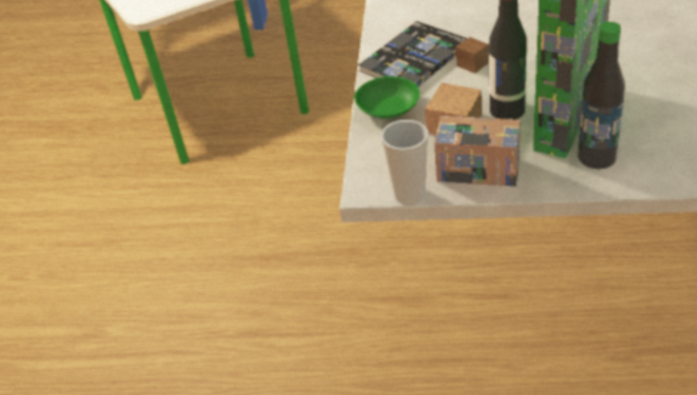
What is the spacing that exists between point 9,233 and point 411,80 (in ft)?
4.422

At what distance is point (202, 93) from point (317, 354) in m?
1.110

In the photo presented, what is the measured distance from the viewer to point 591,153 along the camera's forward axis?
126.1cm

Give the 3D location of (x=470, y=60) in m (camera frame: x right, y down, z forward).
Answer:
(0.211, -0.238, 1.484)

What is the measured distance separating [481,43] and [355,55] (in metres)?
1.355

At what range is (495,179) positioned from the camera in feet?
4.158

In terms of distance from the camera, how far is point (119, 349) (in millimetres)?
2020

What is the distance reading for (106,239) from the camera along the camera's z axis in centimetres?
229.6

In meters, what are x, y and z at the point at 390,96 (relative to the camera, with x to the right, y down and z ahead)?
(0.071, -0.171, 1.465)

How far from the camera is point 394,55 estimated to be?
154.1 centimetres

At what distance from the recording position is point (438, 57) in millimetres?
1520

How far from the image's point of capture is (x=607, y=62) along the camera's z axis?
116.4cm

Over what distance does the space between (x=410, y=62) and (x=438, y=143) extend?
1.041 ft

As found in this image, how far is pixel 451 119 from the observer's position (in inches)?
50.50

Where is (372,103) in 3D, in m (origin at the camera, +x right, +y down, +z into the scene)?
(0.042, -0.158, 1.455)

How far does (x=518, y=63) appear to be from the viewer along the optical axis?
4.318 feet

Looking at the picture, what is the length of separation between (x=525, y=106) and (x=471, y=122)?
18.1 centimetres
